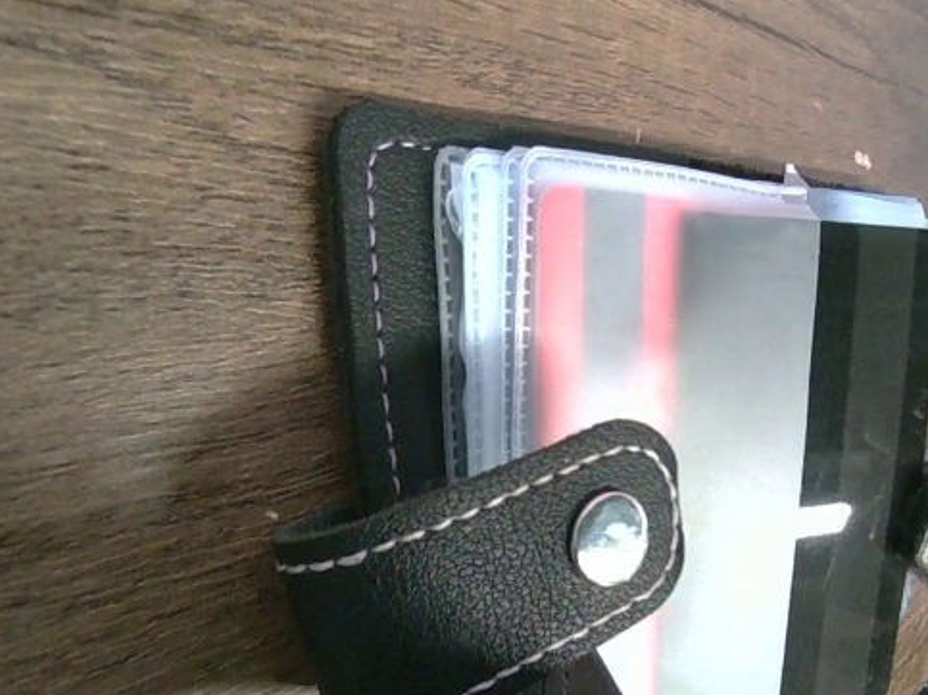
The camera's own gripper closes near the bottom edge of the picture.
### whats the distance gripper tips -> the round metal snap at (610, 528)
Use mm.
approx. 30 mm

